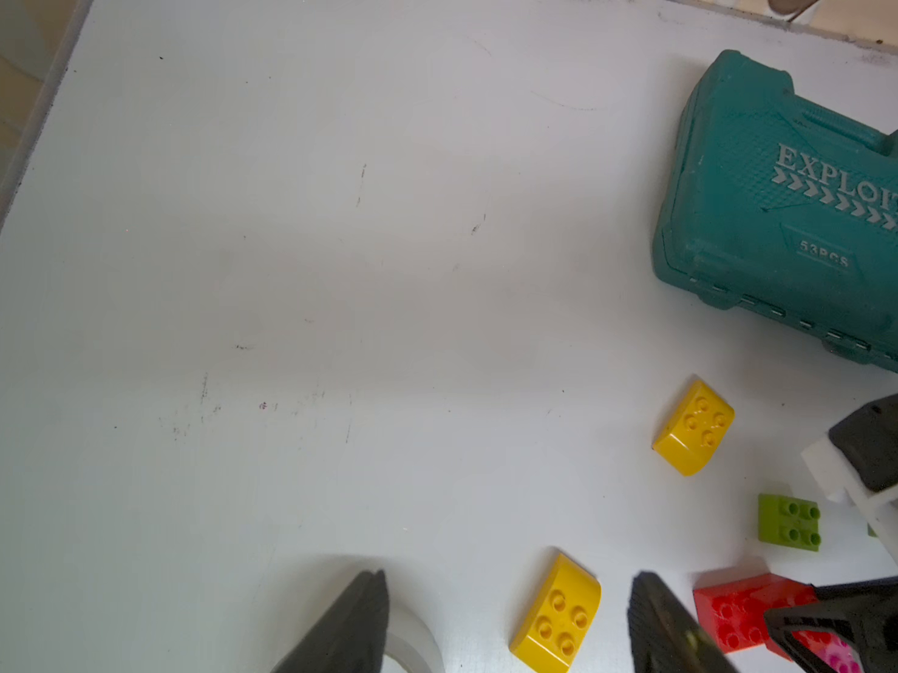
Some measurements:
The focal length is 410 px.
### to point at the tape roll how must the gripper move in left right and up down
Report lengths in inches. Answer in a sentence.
Slide 2.0 inches to the left and 5.1 inches down.

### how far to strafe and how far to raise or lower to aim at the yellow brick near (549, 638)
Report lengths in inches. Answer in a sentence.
Move the gripper 0.9 inches to the right and 6.2 inches down.

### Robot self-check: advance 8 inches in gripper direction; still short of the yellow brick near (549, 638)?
No

